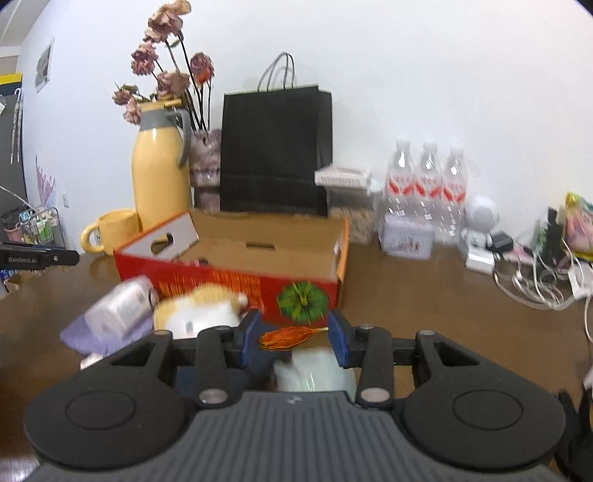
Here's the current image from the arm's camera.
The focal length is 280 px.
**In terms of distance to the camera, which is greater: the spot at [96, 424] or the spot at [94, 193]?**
the spot at [94, 193]

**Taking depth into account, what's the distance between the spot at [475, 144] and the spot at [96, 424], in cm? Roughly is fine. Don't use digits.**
seventy centimetres

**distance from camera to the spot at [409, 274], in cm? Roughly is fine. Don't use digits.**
forty-five centimetres

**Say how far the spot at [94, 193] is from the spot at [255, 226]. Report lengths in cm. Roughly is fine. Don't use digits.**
one hundred ten centimetres

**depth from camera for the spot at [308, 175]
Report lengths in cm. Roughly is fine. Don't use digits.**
fifty-six centimetres

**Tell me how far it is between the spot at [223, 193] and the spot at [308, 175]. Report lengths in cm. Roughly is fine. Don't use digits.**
twenty-three centimetres

